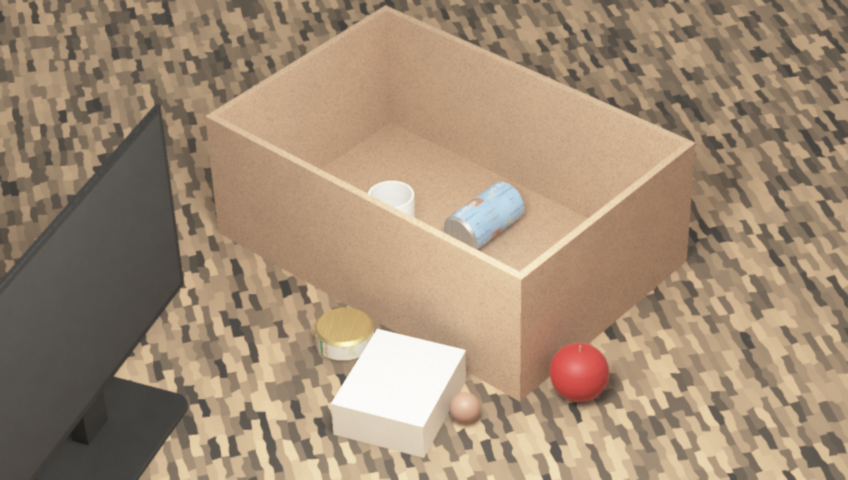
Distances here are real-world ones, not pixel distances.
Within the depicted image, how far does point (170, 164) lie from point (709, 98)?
907 mm

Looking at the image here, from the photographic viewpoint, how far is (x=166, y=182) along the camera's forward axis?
267.7 centimetres

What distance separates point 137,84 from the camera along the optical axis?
335.6 cm

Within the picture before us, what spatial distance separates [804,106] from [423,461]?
103.8 cm

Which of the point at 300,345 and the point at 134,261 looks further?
the point at 300,345

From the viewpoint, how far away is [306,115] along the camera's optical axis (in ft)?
10.032

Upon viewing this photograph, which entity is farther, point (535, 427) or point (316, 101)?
point (316, 101)

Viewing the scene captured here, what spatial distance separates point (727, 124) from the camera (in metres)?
3.219

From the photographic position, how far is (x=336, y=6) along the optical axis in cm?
354.0

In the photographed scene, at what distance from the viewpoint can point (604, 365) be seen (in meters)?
2.675

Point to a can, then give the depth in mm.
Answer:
(343, 333), 2777 mm

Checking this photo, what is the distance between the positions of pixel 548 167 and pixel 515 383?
1.518 ft

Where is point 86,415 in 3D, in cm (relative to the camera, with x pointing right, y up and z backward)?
(-45.4, -23.6, -262.2)

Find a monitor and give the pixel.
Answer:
(92, 324)

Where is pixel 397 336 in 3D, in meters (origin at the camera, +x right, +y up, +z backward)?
(-0.037, -0.135, -2.733)

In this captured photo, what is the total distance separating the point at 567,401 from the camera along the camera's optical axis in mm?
2706

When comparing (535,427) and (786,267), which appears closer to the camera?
(535,427)

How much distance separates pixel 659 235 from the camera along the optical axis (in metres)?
2.835

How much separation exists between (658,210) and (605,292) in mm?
143
